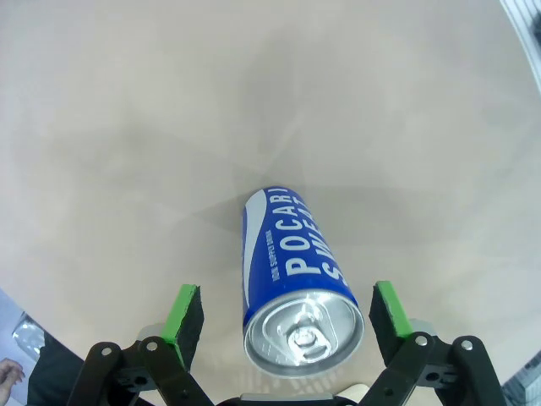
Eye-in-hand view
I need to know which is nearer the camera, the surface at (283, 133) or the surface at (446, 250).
the surface at (283, 133)
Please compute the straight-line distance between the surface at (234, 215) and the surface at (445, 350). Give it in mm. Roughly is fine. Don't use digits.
one hundred eighty millimetres
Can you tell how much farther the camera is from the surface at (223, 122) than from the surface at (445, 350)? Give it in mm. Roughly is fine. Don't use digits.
one hundred twenty-four millimetres
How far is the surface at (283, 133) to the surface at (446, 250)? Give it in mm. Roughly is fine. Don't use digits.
two hundred one millimetres
